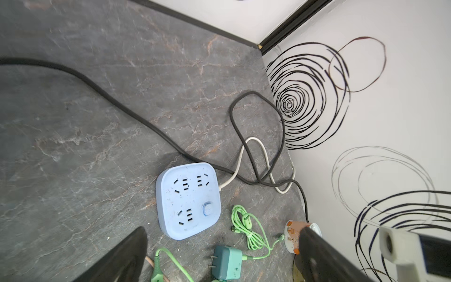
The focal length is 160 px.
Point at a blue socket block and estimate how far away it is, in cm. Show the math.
Position in the image: (189, 200)
Edge pixels: (156, 205), (220, 196)
Size in the image = √((220 − 156)² + (205 − 196)²) = 65 px
Actual size ≈ 10.1 cm
Depth = focal length × actual size ÷ size in the image = 160 × 10.1 ÷ 65 = 24.9 cm
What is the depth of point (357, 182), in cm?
43.6
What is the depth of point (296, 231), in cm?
39.2
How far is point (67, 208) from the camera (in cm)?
17.8
